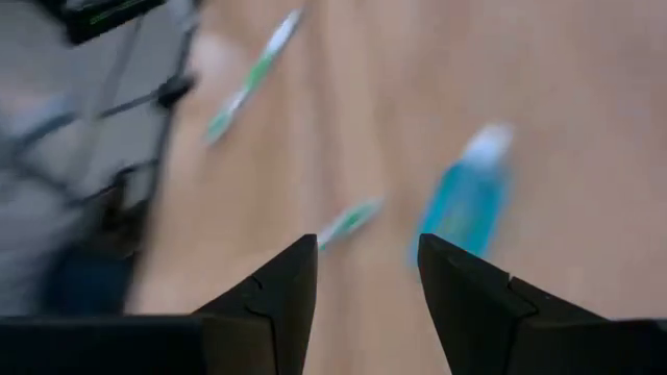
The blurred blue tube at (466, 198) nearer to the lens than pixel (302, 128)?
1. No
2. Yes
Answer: 2. Yes
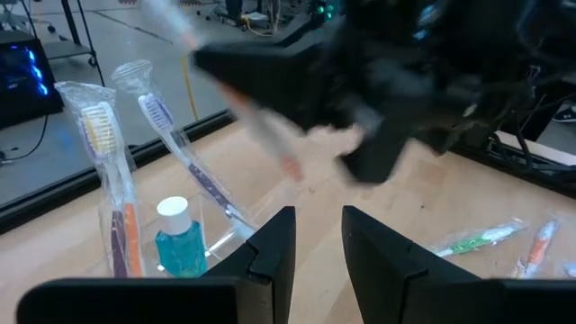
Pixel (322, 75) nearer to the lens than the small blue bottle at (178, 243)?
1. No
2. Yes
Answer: 2. Yes
